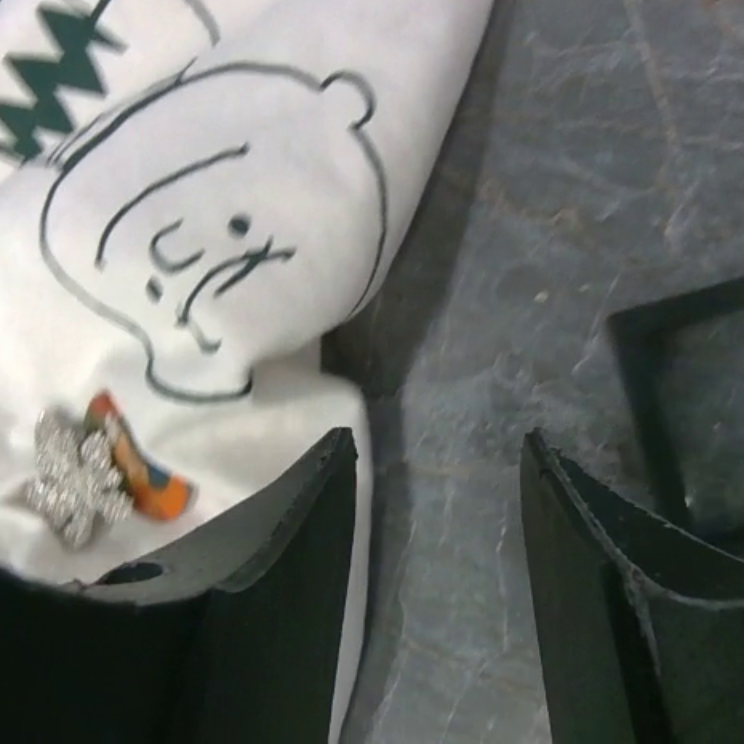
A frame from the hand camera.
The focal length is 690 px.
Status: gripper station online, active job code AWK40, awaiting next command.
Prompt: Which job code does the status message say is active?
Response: The active job code is AWK40.

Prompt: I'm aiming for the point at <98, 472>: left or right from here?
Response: left

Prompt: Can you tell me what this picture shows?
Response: A dark gripper is held over white fabric printed with a line-drawn cartoon face, with small decorative items on it, beside a grey marbled surface and part of a black frame-like object.

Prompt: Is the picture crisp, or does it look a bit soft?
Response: It looks a bit soft and grainy, with some blur in the finer details.

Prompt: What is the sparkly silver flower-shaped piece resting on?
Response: It is resting on the white fabric, next to a small orange and multicoloured item.

